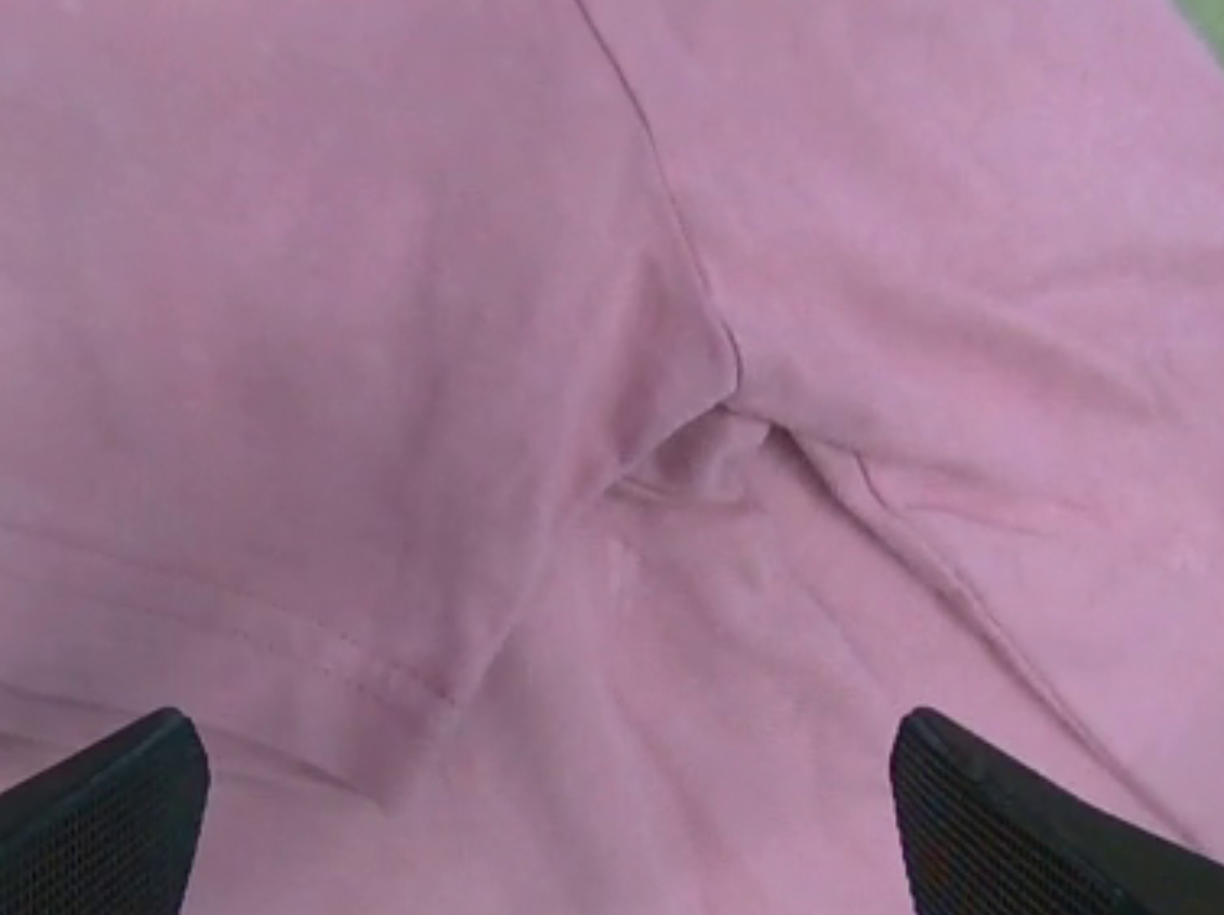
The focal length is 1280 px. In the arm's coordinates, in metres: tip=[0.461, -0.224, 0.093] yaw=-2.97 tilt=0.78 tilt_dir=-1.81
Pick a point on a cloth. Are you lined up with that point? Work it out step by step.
Cloth: pixel (543, 303)
Where the gripper would land, going straight down: (400, 622)
Error right in the picture ≈ 0.025 m
Error up in the picture ≈ 0.052 m
Picture right, in the arm's axes = (cos(yaw), sin(yaw)) = (cos(-2.97), sin(-2.97)) = (-0.985, -0.171)
Picture up, in the arm's axes = (-sin(yaw), cos(yaw)) = (0.171, -0.985)
Move = error right · picture right + error up · picture up = 0.025 · (-0.985, -0.171) + 0.052 · (0.171, -0.985) = (-0.016, -0.055) m
New position = tip + move = (0.461, -0.224) + (-0.016, -0.055) = (0.445, -0.279) m
Distance to move = √((-0.016)² + (-0.055)²) = 0.057 m
Lined up (within 0.02 m)? 0.057 ≥ 0.02, so no
